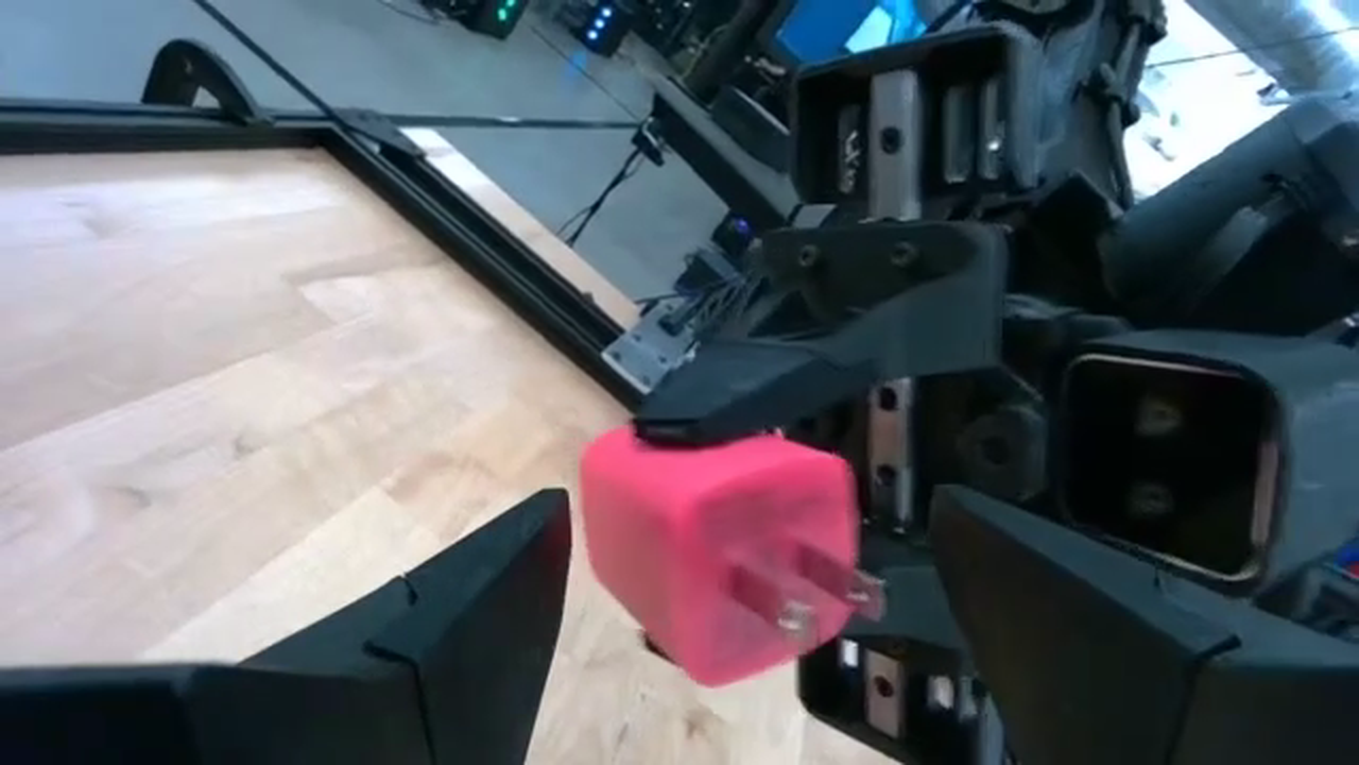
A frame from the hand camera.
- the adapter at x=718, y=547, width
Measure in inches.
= 1.9
